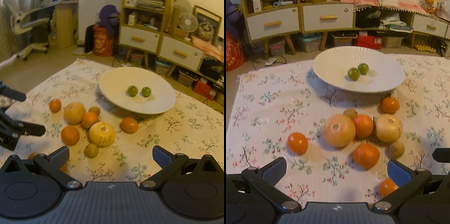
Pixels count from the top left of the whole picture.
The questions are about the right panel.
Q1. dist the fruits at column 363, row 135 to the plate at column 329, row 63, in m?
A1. 0.217 meters.

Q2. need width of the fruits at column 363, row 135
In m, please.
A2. 0.030 meters.

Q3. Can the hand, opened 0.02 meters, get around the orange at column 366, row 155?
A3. No.

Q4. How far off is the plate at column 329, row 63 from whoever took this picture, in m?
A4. 0.374 meters.

